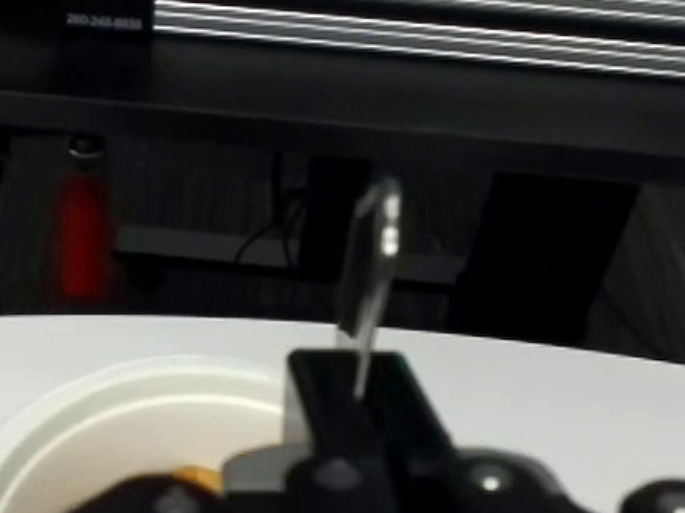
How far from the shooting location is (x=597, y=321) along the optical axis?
173.6 centimetres

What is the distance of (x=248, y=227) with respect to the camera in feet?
5.709

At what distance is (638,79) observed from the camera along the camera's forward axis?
0.501m

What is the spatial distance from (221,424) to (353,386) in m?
0.230

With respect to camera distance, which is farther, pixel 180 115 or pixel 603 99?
pixel 603 99

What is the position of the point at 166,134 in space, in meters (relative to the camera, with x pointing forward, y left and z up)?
(0.443, 0.068, 0.047)

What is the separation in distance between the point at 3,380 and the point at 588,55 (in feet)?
0.875

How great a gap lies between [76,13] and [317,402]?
349mm

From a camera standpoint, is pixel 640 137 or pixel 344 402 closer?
pixel 344 402

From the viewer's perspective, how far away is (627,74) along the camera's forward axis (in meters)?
0.499

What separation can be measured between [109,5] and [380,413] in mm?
348

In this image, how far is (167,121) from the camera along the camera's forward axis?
43.9 cm

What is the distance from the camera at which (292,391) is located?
0.518 feet

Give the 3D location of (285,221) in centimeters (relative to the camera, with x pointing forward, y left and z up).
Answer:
(172.3, 8.7, 5.2)

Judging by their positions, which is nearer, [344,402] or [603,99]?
[344,402]

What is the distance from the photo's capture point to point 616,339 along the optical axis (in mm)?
1713

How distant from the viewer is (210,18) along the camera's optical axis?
1.539ft
